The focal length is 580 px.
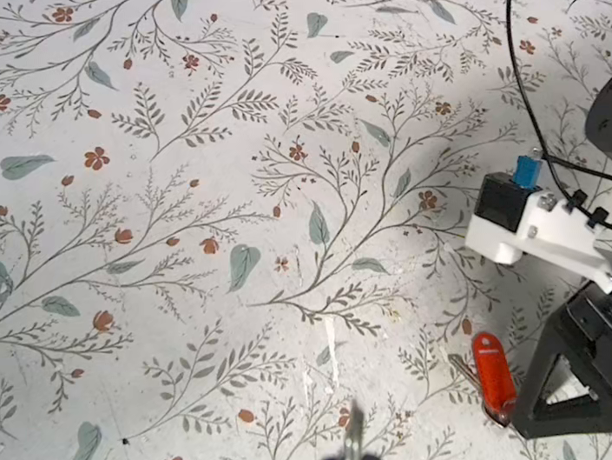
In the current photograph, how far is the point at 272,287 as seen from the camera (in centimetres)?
40.0

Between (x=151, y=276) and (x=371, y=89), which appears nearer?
(x=151, y=276)

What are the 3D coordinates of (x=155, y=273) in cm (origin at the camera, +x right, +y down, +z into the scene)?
(-9.6, 2.4, 39.1)

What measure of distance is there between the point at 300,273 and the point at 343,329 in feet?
0.148

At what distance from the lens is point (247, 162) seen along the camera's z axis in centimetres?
43.6

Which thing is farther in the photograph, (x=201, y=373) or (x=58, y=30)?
(x=58, y=30)

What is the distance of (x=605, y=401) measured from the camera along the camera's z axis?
0.313 metres

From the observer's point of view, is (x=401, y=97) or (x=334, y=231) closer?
(x=334, y=231)

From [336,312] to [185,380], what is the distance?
0.102m

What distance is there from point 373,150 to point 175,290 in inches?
7.14

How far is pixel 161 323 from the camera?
0.378 m

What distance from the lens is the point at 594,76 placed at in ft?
1.755

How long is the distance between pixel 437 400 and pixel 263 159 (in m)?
0.198

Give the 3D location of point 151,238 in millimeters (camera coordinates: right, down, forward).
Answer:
(-101, 3, 401)

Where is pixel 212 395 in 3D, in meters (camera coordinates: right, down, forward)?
(-0.054, 0.089, 0.365)

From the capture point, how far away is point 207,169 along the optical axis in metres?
0.429

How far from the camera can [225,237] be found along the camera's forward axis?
1.341ft

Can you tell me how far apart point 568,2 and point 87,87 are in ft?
1.569

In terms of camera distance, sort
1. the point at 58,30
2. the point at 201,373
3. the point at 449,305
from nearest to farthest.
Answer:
the point at 201,373 → the point at 449,305 → the point at 58,30

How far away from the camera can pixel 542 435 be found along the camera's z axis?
0.354 m

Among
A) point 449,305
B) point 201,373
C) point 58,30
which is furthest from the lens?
point 58,30

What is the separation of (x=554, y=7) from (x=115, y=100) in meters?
0.441

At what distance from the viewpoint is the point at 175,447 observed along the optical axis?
0.351 m
